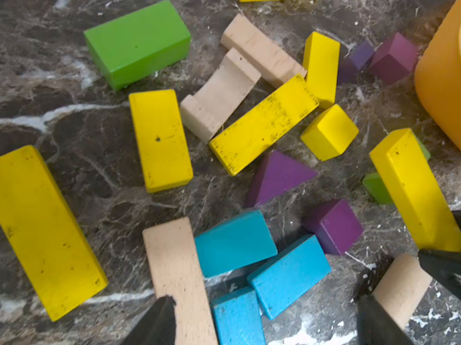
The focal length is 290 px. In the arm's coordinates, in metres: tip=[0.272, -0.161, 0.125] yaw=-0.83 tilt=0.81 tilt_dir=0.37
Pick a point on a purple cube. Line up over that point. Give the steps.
Purple cube: pixel (333, 222)
Spot straight below the gripper: (205, 272)
Offset right in the picture ≈ 0.088 m
Offset up in the picture ≈ 0.032 m
Picture right, in the arm's axes = (cos(yaw), sin(yaw)) = (cos(-0.83), sin(-0.83)) = (0.675, -0.738)
Picture up, in the arm's axes = (-sin(yaw), cos(yaw)) = (0.738, 0.675)
Move = offset right × picture right + offset up × picture up = 0.088 × (0.675, -0.738) + 0.032 × (0.738, 0.675) = (0.083, -0.043) m
New position = tip + move = (0.272, -0.161) + (0.083, -0.043) = (0.355, -0.204) m
Length of the move = √(0.083² + (-0.043)²) = 0.093 m
Already lined up (within 0.02 m)? 0.093 ≥ 0.02, so no
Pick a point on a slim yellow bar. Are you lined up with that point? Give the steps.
Slim yellow bar: pixel (54, 254)
Spot straight below the gripper: (205, 272)
Offset right in the picture ≈ -0.086 m
Offset up in the picture ≈ 0.014 m
Picture right, in the arm's axes = (cos(yaw), sin(yaw)) = (cos(-0.83), sin(-0.83)) = (0.675, -0.738)
Picture up, in the arm's axes = (-sin(yaw), cos(yaw)) = (0.738, 0.675)
Move = offset right × picture right + offset up × picture up = -0.086 × (0.675, -0.738) + 0.014 × (0.738, 0.675) = (-0.048, 0.073) m
New position = tip + move = (0.272, -0.161) + (-0.048, 0.073) = (0.224, -0.088) m
Length of the move = √((-0.048)² + 0.073²) = 0.087 m
Lined up (within 0.02 m)? 0.087 ≥ 0.02, so no
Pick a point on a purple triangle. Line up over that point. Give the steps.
Purple triangle: pixel (281, 174)
Spot straight below the gripper: (205, 272)
Offset right in the picture ≈ 0.047 m
Offset up in the picture ≈ 0.062 m
Picture right, in the arm's axes = (cos(yaw), sin(yaw)) = (cos(-0.83), sin(-0.83)) = (0.675, -0.738)
Picture up, in the arm's axes = (-sin(yaw), cos(yaw)) = (0.738, 0.675)
Move = offset right × picture right + offset up × picture up = 0.047 × (0.675, -0.738) + 0.062 × (0.738, 0.675) = (0.077, 0.007) m
New position = tip + move = (0.272, -0.161) + (0.077, 0.007) = (0.349, -0.154) m
Length of the move = √(0.077² + 0.007²) = 0.077 m
Already lined up (within 0.02 m)? 0.077 ≥ 0.02, so no
